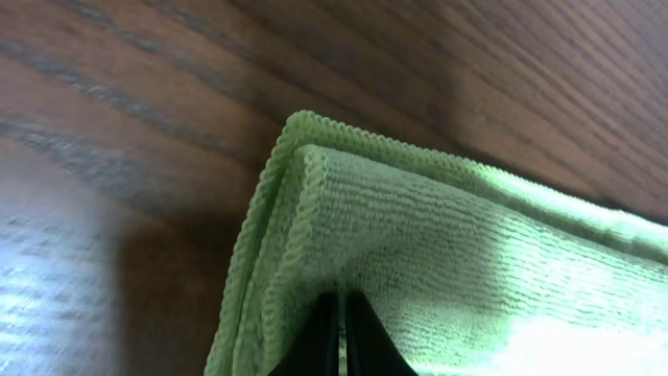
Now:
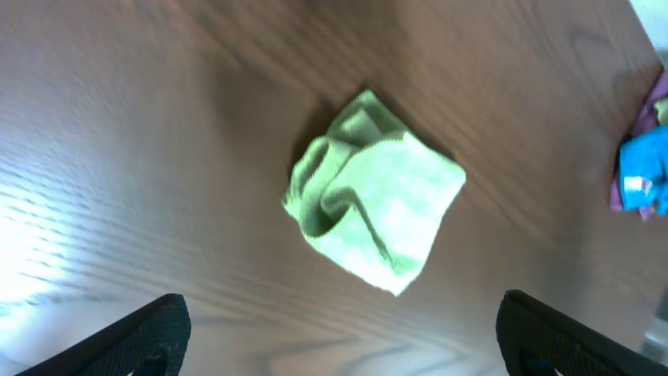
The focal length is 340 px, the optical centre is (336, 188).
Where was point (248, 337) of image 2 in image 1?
out of view
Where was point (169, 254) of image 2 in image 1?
out of view
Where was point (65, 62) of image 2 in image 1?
out of view
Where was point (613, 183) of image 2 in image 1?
out of view
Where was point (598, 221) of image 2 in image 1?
out of view
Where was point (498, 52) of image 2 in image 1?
out of view
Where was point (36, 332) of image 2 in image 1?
out of view
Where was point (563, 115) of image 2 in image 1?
out of view
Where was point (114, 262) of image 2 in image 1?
out of view
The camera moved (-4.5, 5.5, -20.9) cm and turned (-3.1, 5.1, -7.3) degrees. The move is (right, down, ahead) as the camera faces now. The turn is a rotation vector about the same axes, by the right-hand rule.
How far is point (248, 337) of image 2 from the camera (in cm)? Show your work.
Same point in image 1: out of view, so can't triangulate
Estimated depth ≈ 29.1 cm
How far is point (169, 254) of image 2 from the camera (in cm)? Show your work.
Same point in image 1: out of view, so can't triangulate
Estimated depth ≈ 24.6 cm
